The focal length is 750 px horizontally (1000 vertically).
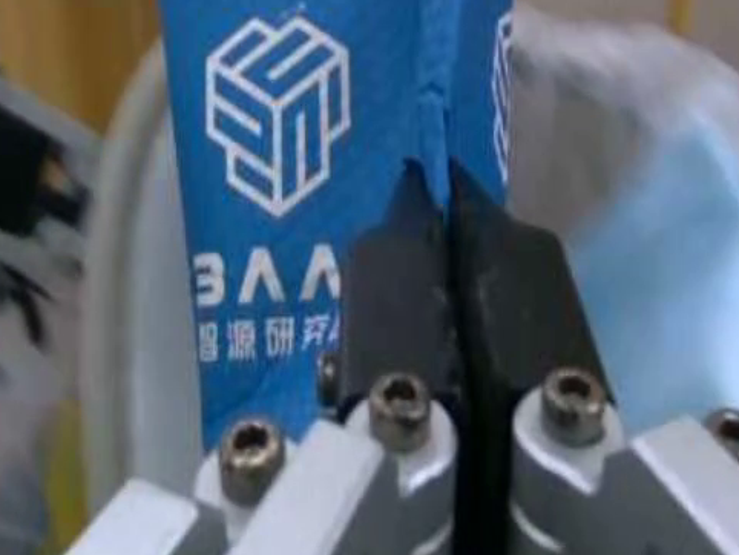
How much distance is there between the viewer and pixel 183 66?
15.9cm

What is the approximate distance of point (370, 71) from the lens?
0.526 ft

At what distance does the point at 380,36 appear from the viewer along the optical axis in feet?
0.527

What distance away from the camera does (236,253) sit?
6.31 inches

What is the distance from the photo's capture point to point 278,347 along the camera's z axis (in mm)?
159

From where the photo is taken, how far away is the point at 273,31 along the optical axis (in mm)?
159

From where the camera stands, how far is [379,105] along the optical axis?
0.160 meters
